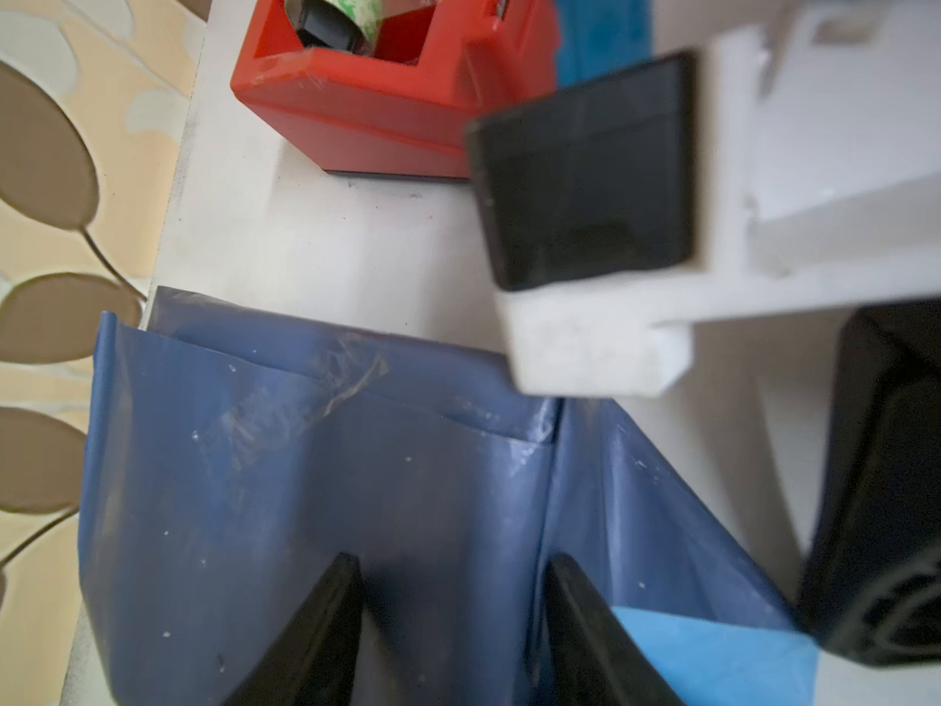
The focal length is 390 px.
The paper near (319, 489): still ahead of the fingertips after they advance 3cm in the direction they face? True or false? false
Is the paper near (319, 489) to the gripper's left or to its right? left
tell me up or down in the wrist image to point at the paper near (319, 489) up
